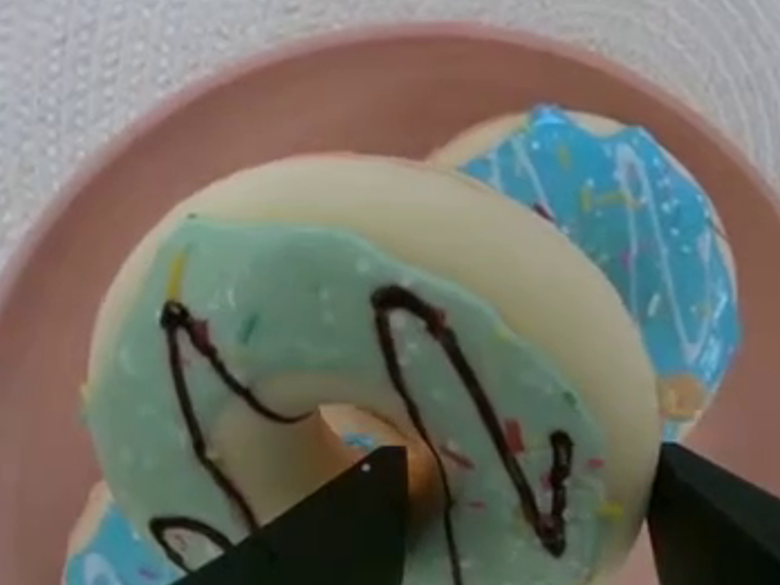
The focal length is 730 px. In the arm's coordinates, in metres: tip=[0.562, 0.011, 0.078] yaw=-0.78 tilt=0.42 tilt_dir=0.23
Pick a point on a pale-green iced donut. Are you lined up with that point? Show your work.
Pale-green iced donut: pixel (373, 393)
Where the gripper would land: (533, 481)
Offset right in the picture: about -0.026 m
Offset up in the picture: about 0.014 m
Picture right, in the arm's axes = (cos(yaw), sin(yaw)) = (cos(-0.78), sin(-0.78)) = (0.711, -0.703)
Picture up, in the arm's axes = (-sin(yaw), cos(yaw)) = (0.703, 0.711)
Move = offset right * picture right + offset up * picture up = -0.026 * (0.711, -0.703) + 0.014 * (0.703, 0.711) = (-0.009, 0.028) m
New position = tip + move = (0.562, 0.011) + (-0.009, 0.028) = (0.553, 0.039) m
Length of the move = sqrt((-0.009)^2 + 0.028^2) = 0.029 m
Lined up (within 0.02 m)? 0.029 >= 0.02, so no
